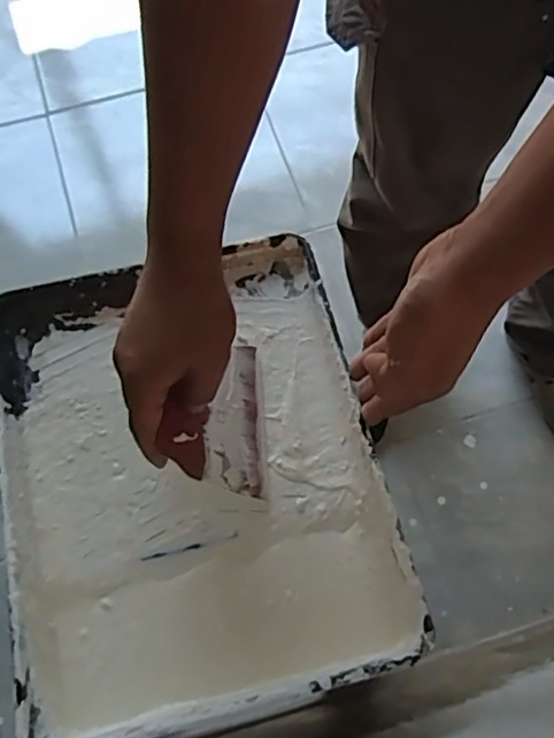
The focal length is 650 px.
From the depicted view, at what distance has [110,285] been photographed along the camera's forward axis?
557mm

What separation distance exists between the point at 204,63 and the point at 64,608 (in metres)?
0.389

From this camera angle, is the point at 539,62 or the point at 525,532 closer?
the point at 539,62

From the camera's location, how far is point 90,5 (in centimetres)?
132.2

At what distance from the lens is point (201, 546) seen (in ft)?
1.659

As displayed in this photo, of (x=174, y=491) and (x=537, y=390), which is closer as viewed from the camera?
(x=174, y=491)

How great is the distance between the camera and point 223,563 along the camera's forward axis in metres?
0.502

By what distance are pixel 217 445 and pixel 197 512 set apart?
2.47 inches

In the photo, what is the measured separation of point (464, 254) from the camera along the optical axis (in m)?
0.361

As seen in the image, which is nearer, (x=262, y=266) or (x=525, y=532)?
(x=262, y=266)

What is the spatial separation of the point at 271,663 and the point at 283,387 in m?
0.212

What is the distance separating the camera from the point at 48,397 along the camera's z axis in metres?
0.535

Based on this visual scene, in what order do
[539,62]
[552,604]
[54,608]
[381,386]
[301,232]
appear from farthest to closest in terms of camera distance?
[301,232], [552,604], [539,62], [54,608], [381,386]

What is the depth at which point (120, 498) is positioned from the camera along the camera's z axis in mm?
514

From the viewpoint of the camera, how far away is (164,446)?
1.497 ft

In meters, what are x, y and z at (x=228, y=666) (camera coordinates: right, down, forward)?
(-0.036, 0.218, 0.473)

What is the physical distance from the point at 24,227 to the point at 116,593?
0.846m

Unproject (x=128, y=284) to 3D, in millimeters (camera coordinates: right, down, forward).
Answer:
(-126, -71, 556)

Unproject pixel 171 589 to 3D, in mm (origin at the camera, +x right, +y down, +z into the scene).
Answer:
(-80, 168, 494)

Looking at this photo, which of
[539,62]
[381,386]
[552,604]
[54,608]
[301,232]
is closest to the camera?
[381,386]

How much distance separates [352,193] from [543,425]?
1.674ft

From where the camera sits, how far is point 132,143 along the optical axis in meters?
1.193

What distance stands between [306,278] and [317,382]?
9.4 centimetres
